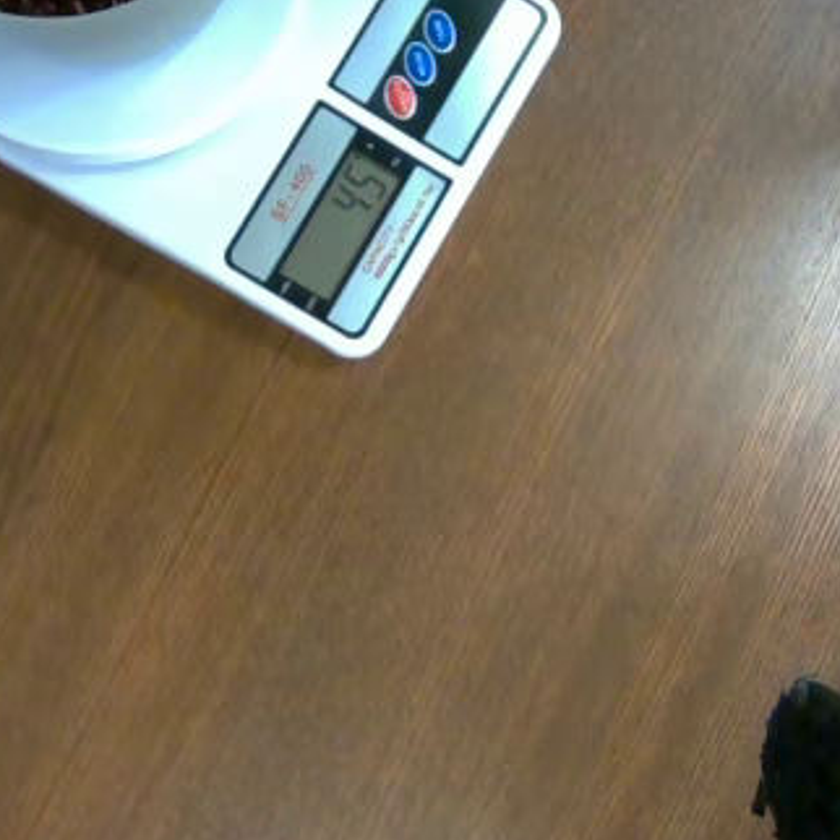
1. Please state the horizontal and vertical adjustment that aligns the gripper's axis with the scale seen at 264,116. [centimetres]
4.2 centimeters left, then 3.8 centimeters up
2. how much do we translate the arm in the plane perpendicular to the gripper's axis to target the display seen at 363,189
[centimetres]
0.7 centimeters left, then 1.4 centimeters up
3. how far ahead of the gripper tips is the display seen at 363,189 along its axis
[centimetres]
~23.5 centimeters
